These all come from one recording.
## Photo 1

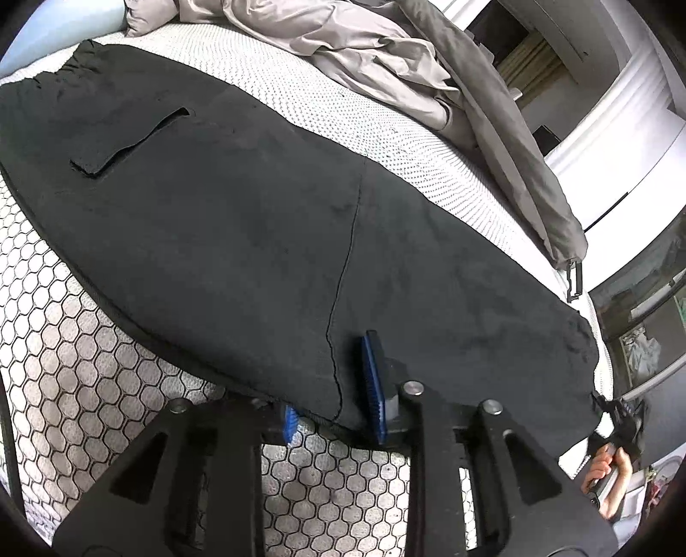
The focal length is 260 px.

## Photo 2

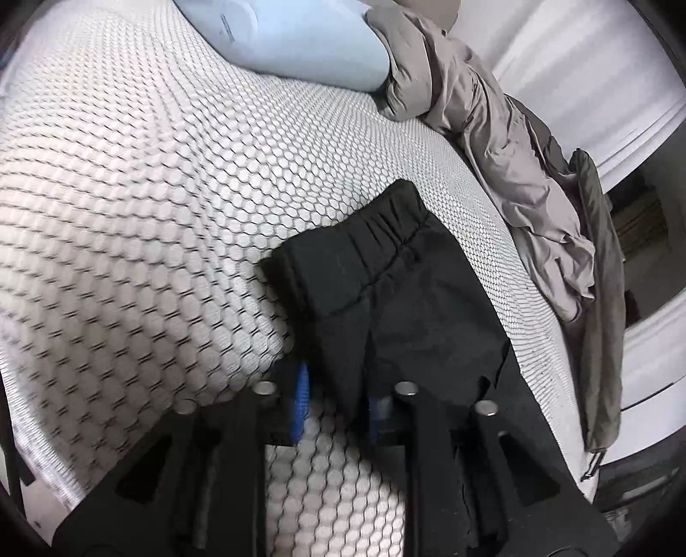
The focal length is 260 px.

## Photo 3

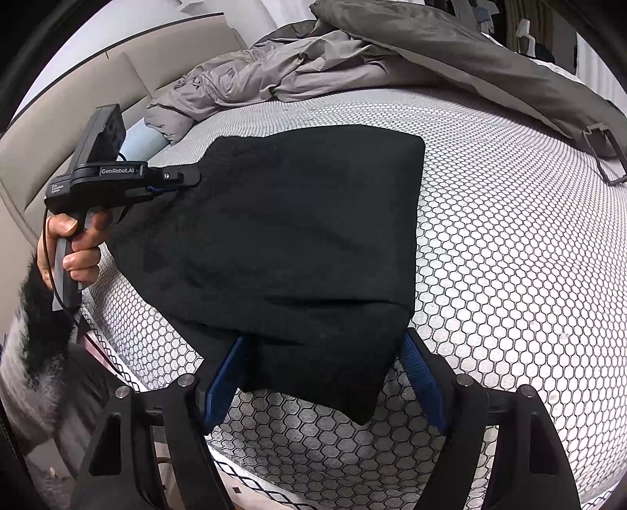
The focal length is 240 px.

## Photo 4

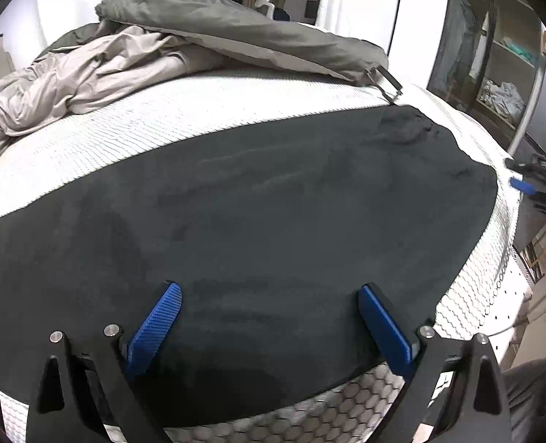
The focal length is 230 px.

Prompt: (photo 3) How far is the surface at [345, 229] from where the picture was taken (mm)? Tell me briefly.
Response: 131 millimetres from the camera.

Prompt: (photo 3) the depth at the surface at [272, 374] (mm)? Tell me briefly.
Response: Estimated at 106 millimetres.

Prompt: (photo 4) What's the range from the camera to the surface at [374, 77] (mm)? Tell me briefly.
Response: Around 533 millimetres.

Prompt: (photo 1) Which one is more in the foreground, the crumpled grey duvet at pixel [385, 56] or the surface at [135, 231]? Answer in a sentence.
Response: The surface at [135, 231] sits closer.

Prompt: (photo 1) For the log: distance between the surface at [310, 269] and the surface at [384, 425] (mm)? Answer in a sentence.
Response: It comes to 100 millimetres.

